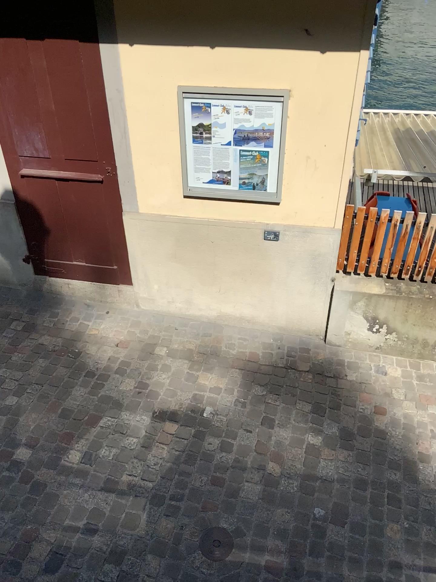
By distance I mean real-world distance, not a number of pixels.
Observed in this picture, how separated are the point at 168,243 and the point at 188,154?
2.45 feet

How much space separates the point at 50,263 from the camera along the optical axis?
415 cm

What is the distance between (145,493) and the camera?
2.90 m

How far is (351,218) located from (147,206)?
1.50 m

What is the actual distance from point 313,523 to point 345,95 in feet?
8.32

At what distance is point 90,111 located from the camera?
129 inches

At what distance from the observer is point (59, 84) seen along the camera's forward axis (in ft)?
10.5

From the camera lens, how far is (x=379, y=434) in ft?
10.9

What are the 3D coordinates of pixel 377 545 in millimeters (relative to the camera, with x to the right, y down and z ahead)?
(884, 1431, 2701)

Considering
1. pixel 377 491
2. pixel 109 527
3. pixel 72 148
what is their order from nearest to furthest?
pixel 109 527 → pixel 377 491 → pixel 72 148

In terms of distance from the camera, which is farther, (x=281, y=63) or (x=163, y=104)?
(x=163, y=104)

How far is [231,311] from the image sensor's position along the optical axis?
4.02 meters

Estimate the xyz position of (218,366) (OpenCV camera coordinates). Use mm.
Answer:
(-7, 602, 3797)

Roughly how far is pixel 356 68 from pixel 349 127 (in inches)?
13.6

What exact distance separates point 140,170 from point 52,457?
2.02m

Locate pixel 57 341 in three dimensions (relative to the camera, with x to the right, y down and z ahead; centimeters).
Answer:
(-132, 42, 392)

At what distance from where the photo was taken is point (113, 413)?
338cm

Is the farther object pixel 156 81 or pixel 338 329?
pixel 338 329

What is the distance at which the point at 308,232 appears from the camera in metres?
3.49

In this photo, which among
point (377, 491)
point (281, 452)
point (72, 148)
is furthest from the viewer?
point (72, 148)

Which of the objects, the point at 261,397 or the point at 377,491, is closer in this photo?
the point at 377,491

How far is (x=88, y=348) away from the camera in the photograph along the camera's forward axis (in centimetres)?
388

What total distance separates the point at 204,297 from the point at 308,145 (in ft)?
4.93
